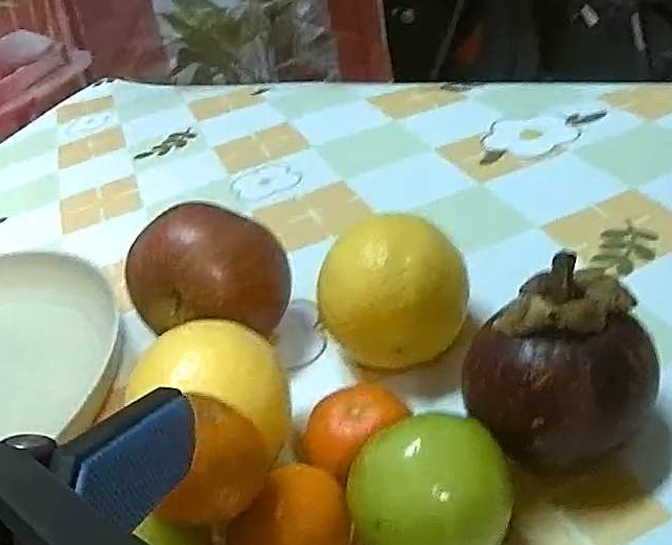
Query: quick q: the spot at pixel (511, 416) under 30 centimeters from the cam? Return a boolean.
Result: True
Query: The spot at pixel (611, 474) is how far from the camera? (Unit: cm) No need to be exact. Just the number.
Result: 23
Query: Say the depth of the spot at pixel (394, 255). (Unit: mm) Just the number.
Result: 271
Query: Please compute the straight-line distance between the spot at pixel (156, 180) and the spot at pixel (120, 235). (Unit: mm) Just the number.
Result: 64
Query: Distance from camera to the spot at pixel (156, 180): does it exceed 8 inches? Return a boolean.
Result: True
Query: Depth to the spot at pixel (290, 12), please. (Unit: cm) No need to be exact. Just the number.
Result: 116
